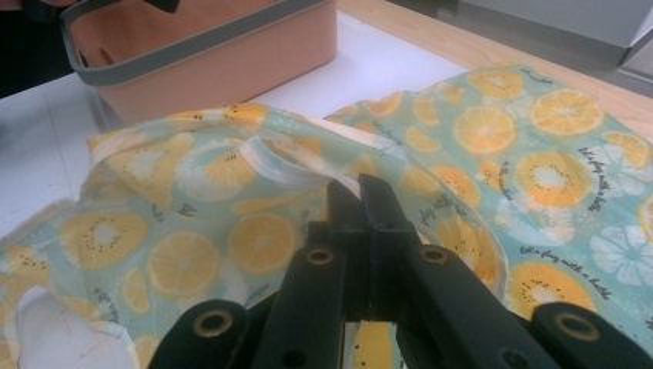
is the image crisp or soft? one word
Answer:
soft
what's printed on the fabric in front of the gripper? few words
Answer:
yellow fruit slices and cursive text
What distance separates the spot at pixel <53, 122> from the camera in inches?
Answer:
15.0 in
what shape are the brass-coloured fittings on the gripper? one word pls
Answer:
round
